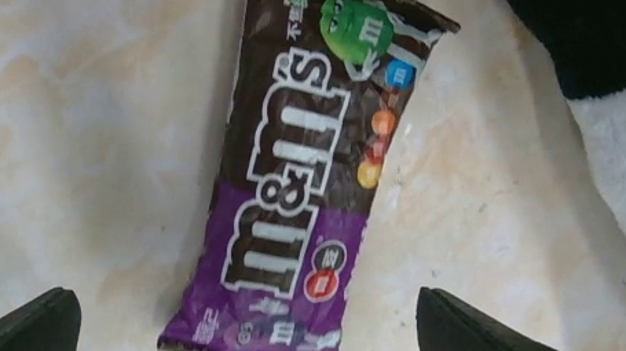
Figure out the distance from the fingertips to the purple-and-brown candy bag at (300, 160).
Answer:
I estimate 2 inches.
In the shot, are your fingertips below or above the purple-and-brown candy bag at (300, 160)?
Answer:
The fingertips appear below the purple-and-brown candy bag at (300, 160) in the shot.
